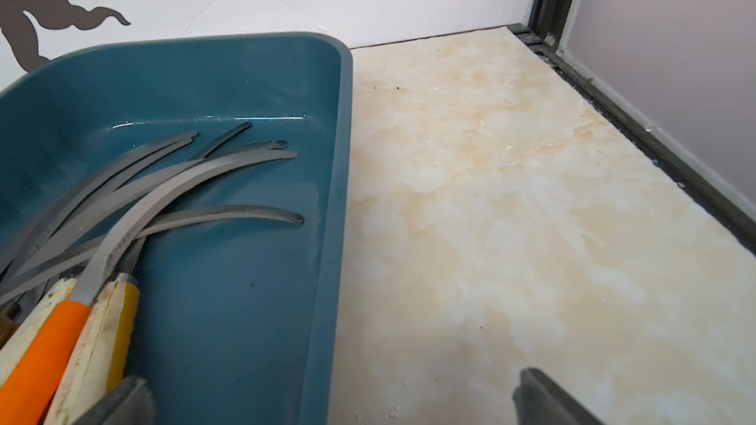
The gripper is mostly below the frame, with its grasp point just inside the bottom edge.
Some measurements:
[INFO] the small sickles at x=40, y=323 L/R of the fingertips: left
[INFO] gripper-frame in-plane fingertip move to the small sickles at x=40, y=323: left 14.0 cm, down 4.7 cm
